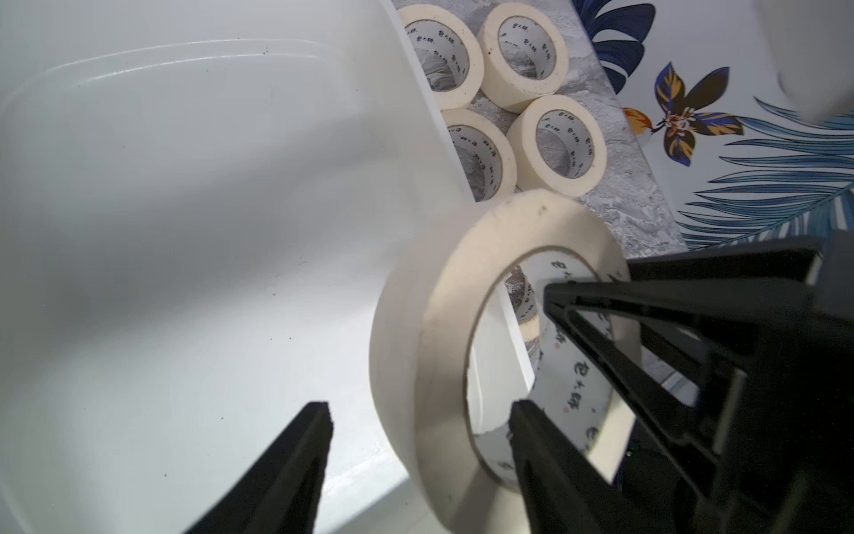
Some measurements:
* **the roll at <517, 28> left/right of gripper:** right
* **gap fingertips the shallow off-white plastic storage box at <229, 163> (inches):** 10.8
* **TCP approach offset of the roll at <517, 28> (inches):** 15.0
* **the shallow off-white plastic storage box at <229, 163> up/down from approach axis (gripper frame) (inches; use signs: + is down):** -1.2
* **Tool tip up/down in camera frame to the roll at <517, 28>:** up
